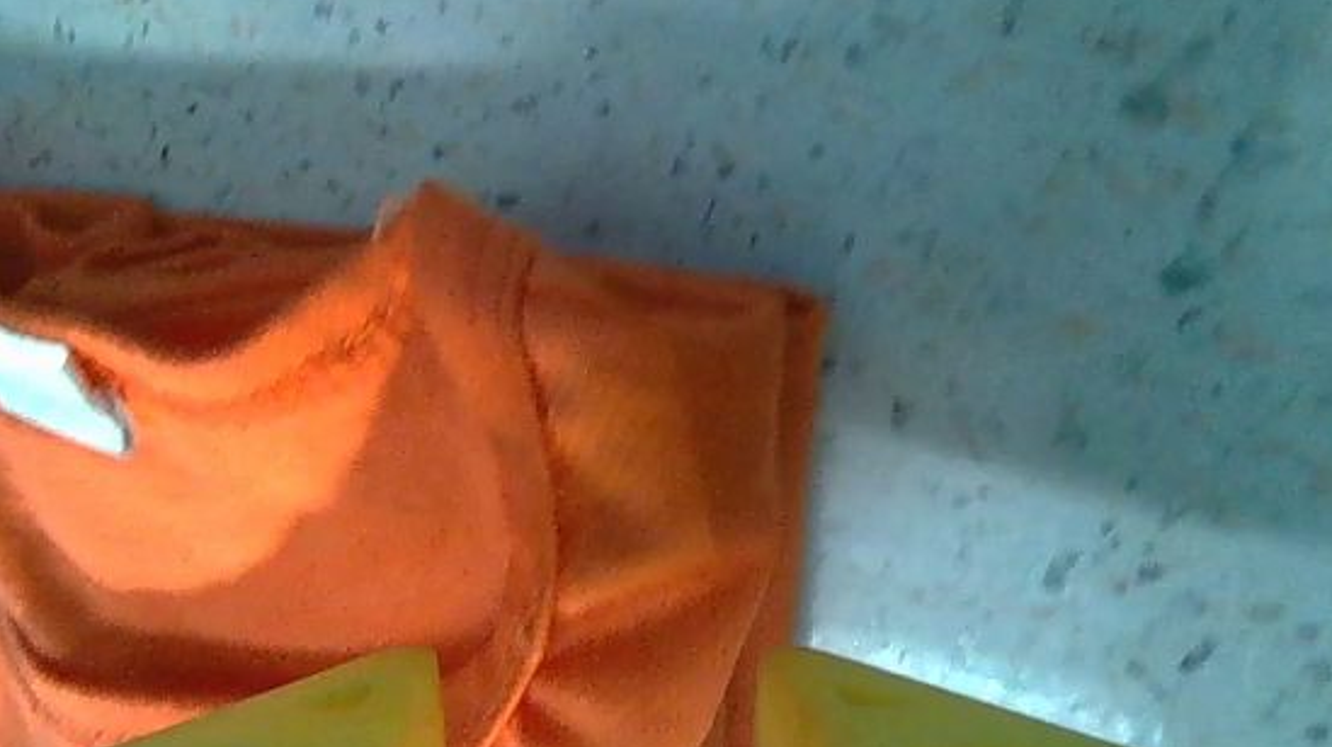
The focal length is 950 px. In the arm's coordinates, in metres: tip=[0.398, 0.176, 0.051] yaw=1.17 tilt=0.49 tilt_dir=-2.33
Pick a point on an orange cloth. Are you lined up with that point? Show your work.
Orange cloth: pixel (491, 515)
Where the gripper would land: (653, 624)
Error right in the picture ~ -0.022 m
Error up in the picture ~ 0.007 m
Picture right, in the arm's axes = (cos(yaw), sin(yaw)) = (cos(1.17), sin(1.17)) = (0.390, 0.921)
Picture up, in the arm's axes = (-sin(yaw), cos(yaw)) = (-0.921, 0.390)
Move = error right * picture right + error up * picture up = -0.022 * (0.390, 0.921) + 0.007 * (-0.921, 0.390) = (-0.015, -0.018) m
Target = tip + move = (0.398, 0.176) + (-0.015, -0.018) = (0.383, 0.158) m
Distance to move = sqrt((-0.015)**2 + (-0.018)**2) = 0.023 m
Lined up (within 0.02 m)? 0.023 >= 0.02, so no
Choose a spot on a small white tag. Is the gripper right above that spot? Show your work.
Small white tag: pixel (37, 384)
Where the gripper would land: (653, 624)
Error right in the picture ~ -0.084 m
Error up in the picture ~ 0.019 m
Picture right, in the arm's axes = (cos(yaw), sin(yaw)) = (cos(1.17), sin(1.17)) = (0.390, 0.921)
Picture up, in the arm's axes = (-sin(yaw), cos(yaw)) = (-0.921, 0.390)
Move = error right * picture right + error up * picture up = -0.084 * (0.390, 0.921) + 0.019 * (-0.921, 0.390) = (-0.050, -0.070) m
Target = tip + move = (0.398, 0.176) + (-0.050, -0.070) = (0.348, 0.106) m
Distance to move = sqrt((-0.050)**2 + (-0.070)**2) = 0.086 m
Lined up (within 0.02 m)? 0.086 >= 0.02, so no
